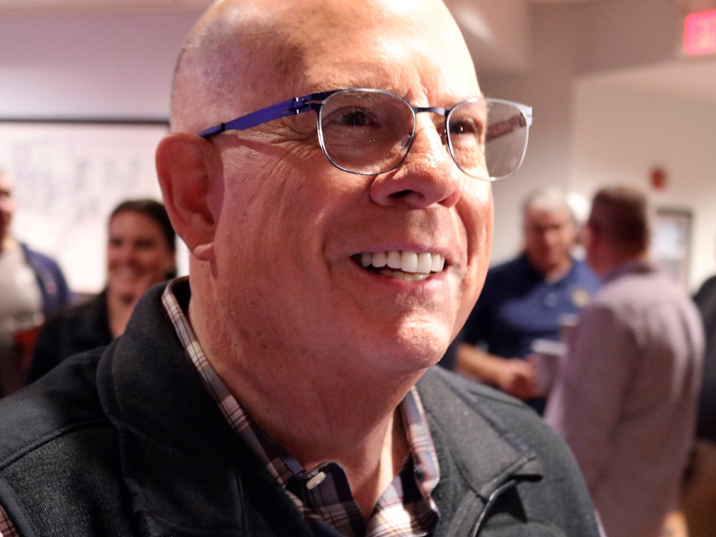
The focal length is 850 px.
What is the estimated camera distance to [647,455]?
287 centimetres

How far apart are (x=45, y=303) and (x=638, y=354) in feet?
7.65

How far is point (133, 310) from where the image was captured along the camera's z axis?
41.7 inches

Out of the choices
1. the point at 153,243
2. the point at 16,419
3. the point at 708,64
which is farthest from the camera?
the point at 708,64

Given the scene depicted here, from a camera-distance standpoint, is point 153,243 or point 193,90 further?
point 153,243

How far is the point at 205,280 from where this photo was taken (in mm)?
1013

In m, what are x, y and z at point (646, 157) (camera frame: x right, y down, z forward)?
(2.26, -0.87, 6.67)

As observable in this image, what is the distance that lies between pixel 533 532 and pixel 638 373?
6.15ft

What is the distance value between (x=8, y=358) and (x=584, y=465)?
6.30 feet

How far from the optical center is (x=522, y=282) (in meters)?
3.49

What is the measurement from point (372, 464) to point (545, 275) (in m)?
2.60

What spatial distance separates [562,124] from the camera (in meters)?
6.00

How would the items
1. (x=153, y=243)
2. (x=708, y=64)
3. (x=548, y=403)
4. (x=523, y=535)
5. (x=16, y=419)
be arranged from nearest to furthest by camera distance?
(x=16, y=419) < (x=523, y=535) < (x=153, y=243) < (x=548, y=403) < (x=708, y=64)

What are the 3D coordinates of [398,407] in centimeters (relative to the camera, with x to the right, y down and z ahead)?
(5, 19, 114)

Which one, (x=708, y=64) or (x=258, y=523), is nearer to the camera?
(x=258, y=523)

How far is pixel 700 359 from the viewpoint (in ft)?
9.55

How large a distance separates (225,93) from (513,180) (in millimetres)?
5399

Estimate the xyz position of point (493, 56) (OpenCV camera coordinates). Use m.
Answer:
(0.88, -1.38, 5.54)

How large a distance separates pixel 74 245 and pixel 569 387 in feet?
8.80

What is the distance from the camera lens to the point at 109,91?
13.9 ft

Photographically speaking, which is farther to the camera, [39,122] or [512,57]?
[512,57]

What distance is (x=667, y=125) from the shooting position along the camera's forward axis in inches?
266

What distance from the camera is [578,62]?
19.5 feet
